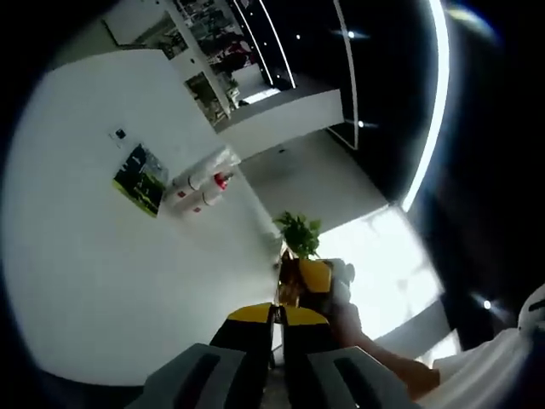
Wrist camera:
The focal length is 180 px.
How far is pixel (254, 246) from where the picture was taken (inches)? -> About 34.7 inches
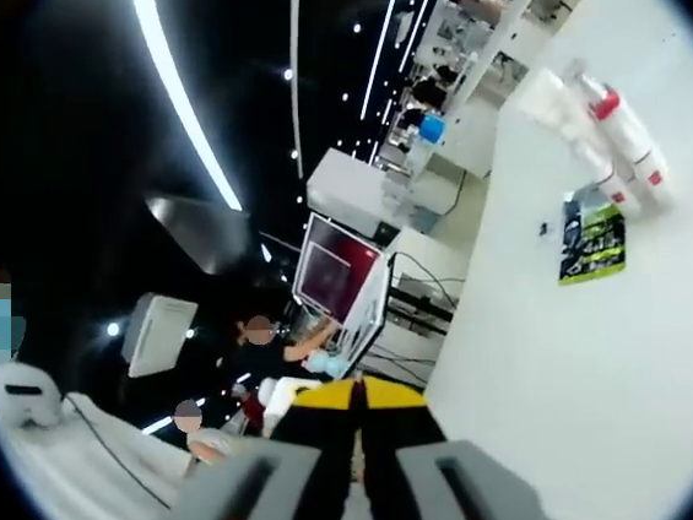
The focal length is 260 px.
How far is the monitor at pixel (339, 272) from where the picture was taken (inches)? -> About 31.0 inches
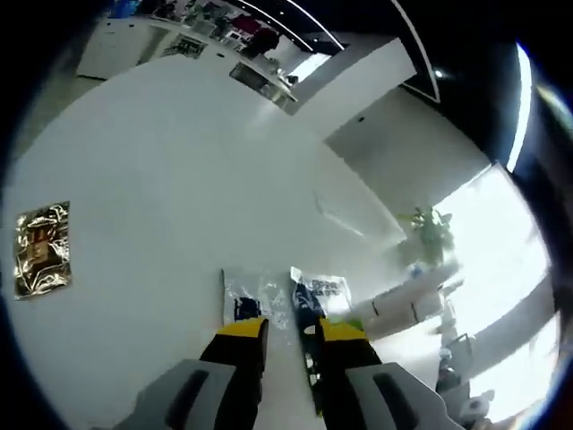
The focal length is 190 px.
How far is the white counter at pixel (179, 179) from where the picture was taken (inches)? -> About 6.1 inches
